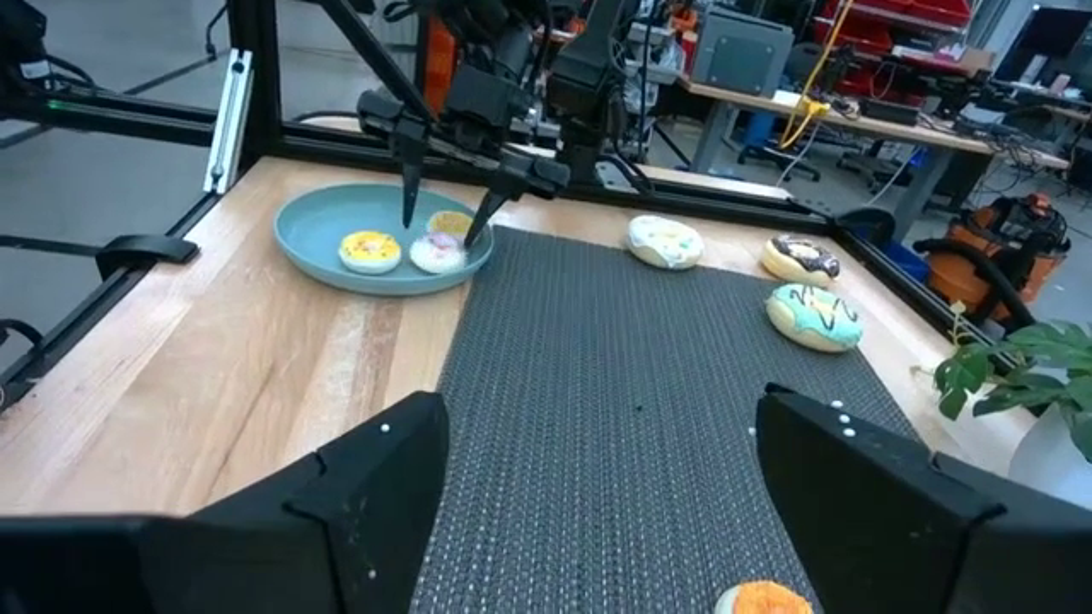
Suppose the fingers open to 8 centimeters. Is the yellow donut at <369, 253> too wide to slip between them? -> nope
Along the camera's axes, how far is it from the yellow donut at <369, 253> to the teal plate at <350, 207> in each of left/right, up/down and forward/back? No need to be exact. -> left: 5 centimeters, up: 5 centimeters, forward: 9 centimeters
